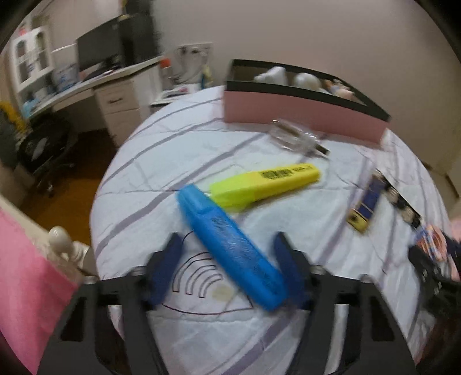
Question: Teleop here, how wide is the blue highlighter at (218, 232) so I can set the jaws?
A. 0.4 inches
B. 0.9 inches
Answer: B

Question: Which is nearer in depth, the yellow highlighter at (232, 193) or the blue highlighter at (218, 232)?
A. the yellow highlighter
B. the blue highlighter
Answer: B

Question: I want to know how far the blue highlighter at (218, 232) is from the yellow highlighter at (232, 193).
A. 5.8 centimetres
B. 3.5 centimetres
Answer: B

